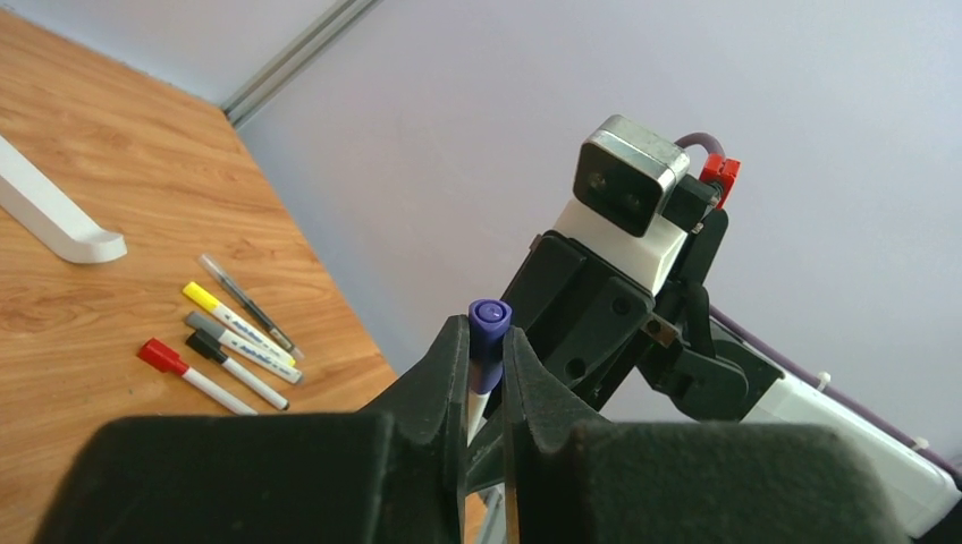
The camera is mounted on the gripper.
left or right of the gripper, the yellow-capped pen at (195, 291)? Left, that's it.
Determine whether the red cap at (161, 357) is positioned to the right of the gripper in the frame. No.
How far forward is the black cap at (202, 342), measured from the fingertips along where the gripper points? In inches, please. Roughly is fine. 5 in from the fingertips.
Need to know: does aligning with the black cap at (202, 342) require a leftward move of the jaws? Yes.
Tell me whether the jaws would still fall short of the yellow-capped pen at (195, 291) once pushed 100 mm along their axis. Yes.
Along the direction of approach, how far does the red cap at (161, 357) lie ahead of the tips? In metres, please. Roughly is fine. Estimated 0.10 m.
